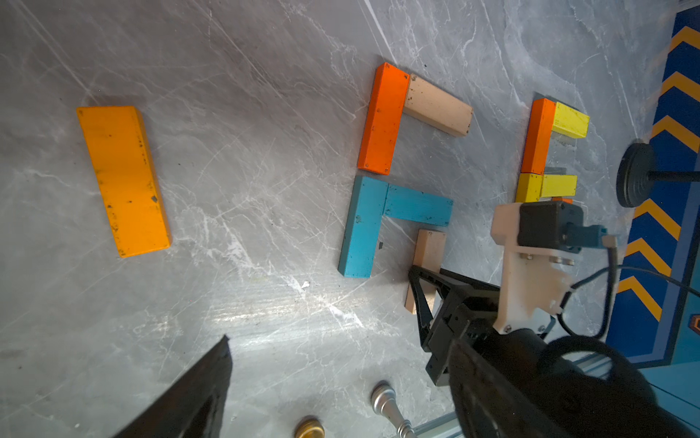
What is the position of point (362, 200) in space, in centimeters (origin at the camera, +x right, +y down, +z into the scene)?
(1.9, -1.2, 22.5)

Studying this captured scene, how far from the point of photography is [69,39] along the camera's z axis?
5.74 inches

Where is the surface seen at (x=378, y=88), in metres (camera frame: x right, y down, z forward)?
(0.032, -0.106, 0.219)

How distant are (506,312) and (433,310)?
129 millimetres

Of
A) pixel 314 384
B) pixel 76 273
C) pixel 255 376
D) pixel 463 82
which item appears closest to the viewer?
pixel 76 273

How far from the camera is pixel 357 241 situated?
0.229 metres

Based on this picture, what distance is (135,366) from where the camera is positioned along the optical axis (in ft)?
0.598

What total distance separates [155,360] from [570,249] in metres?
0.311

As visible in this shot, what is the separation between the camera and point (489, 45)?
0.930 ft

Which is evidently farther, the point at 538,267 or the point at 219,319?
the point at 219,319

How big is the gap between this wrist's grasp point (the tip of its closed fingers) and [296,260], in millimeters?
134

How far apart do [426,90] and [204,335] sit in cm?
28.4

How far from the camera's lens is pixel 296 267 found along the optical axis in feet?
0.733

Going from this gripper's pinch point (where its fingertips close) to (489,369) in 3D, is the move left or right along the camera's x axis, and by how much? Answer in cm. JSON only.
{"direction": "right", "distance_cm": 4.6}

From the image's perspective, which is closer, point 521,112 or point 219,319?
point 219,319

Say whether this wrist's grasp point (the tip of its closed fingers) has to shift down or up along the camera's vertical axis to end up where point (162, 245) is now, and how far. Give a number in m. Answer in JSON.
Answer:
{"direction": "up", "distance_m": 0.031}

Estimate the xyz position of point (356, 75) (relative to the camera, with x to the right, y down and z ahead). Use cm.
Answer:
(1.3, -11.8, 22.2)

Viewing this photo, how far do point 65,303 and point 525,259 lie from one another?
0.319m

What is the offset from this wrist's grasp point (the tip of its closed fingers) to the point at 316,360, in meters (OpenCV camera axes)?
(-0.026, 0.086, 0.150)

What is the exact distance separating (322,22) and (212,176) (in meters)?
0.148

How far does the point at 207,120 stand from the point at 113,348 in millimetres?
168

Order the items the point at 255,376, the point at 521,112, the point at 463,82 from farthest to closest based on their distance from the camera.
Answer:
the point at 521,112 > the point at 463,82 > the point at 255,376

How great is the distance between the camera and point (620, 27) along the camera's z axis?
39.3 cm

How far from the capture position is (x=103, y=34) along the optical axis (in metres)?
0.151

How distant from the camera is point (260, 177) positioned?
200 millimetres

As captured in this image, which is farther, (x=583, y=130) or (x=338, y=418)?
(x=583, y=130)

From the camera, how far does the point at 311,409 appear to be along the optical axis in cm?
25.1
